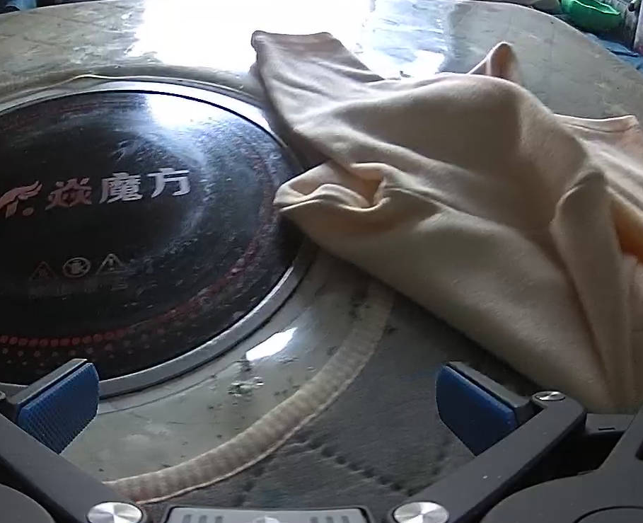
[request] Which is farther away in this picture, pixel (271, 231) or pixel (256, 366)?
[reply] That would be pixel (271, 231).
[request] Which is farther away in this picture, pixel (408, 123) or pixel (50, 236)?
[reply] That would be pixel (408, 123).
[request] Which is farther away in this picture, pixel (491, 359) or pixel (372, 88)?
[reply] That would be pixel (372, 88).
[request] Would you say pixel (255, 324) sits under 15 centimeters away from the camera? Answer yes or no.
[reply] no
